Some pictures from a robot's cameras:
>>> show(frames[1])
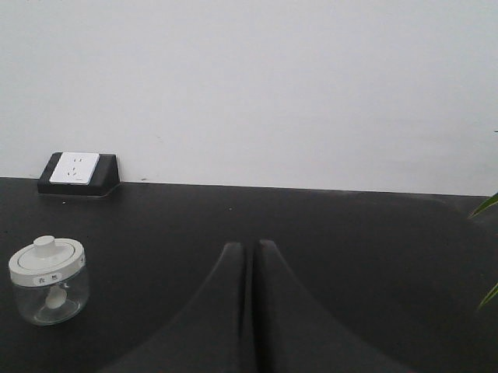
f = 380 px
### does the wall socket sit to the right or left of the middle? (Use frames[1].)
left

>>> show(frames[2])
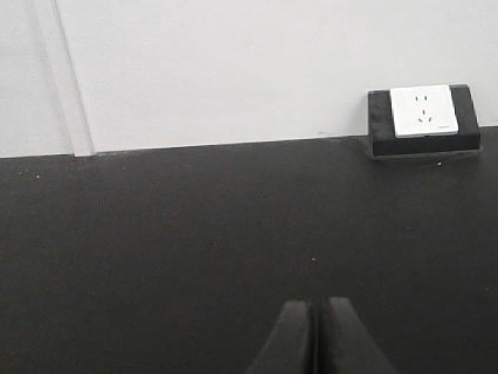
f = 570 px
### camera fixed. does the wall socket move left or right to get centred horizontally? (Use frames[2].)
left

